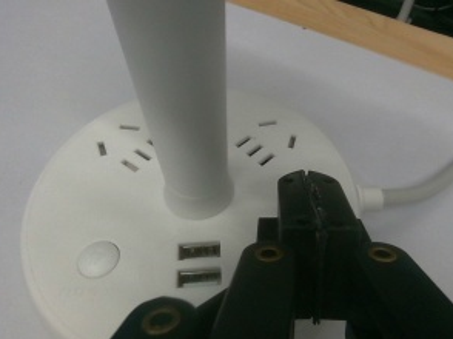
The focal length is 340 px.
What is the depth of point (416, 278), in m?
0.062
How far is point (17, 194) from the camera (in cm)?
14.4
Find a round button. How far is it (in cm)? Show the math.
Position in the image: (99, 256)
Edge pixels: (77, 259), (119, 259)
Apparent size = 119 - 77 = 42 px
True size ~ 1.2 cm
Distance = focal length * true size / apparent size = 340 * 1.2 / 42 = 9.7 cm
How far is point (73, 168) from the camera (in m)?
0.119
